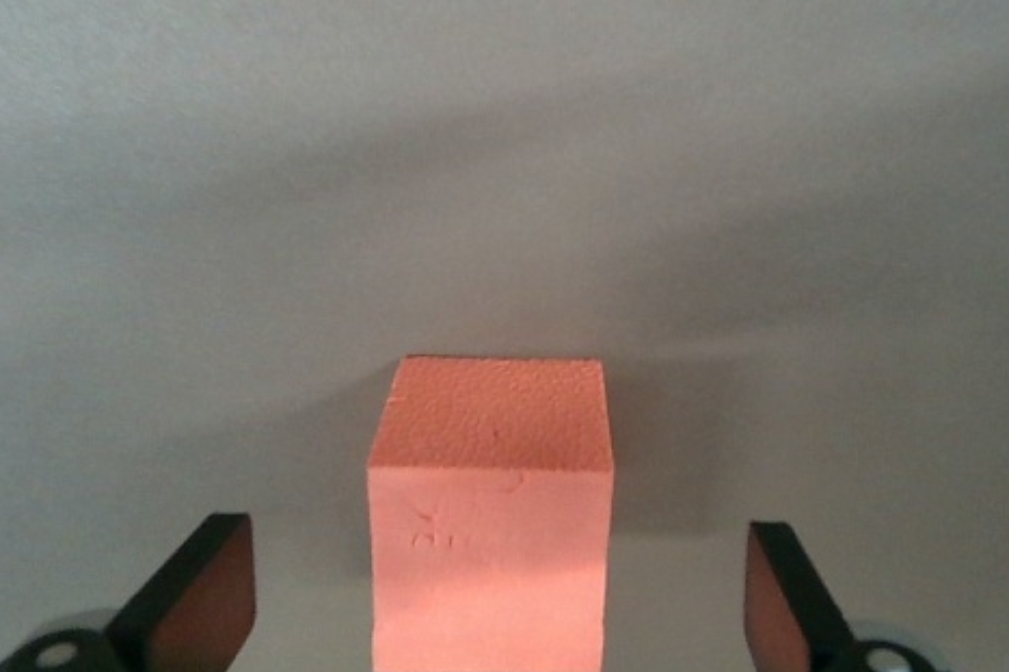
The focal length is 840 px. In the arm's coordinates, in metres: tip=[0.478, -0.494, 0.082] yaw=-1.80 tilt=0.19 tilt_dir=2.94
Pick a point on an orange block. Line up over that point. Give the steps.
Orange block: pixel (493, 511)
Going straight down, the gripper lands at: (507, 492)
Offset right in the picture ~ -0.004 m
Offset up in the picture ~ -0.005 m
Picture right, in the arm's axes = (cos(yaw), sin(yaw)) = (cos(-1.80), sin(-1.80)) = (-0.227, -0.974)
Picture up, in the arm's axes = (-sin(yaw), cos(yaw)) = (0.974, -0.227)
Move = offset right * picture right + offset up * picture up = -0.004 * (-0.227, -0.974) + (-0.005) * (0.974, -0.227) = (-0.004, 0.005) m
New position = tip + move = (0.478, -0.494) + (-0.004, 0.005) = (0.474, -0.489) m
Length of the move = sqrt((-0.004)**2 + 0.005**2) = 0.006 m
Lined up before the move (within 0.02 m)? 0.006 < 0.02, so yes
